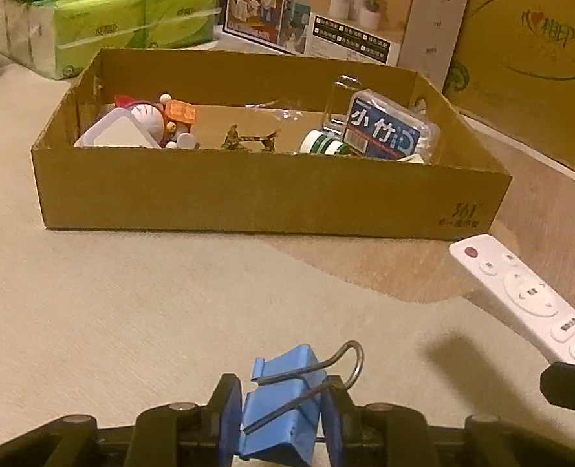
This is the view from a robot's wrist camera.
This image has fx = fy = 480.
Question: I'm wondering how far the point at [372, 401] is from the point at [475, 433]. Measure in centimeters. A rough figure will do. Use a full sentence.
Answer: Going straight from the point at [475, 433] to the point at [372, 401] covers 16cm.

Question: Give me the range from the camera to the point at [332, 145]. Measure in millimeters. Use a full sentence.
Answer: The z-distance from the camera to the point at [332, 145] is 396mm.

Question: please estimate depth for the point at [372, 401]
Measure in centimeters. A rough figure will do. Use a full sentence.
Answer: The distance between the lens and the point at [372, 401] is 24cm.

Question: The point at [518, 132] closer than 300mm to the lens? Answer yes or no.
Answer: no

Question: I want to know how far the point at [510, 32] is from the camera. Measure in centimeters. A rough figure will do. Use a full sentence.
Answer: The distance from the camera to the point at [510, 32] is 51cm.

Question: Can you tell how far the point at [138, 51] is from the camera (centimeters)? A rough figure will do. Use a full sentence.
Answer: The point at [138, 51] has a depth from the camera of 44cm.

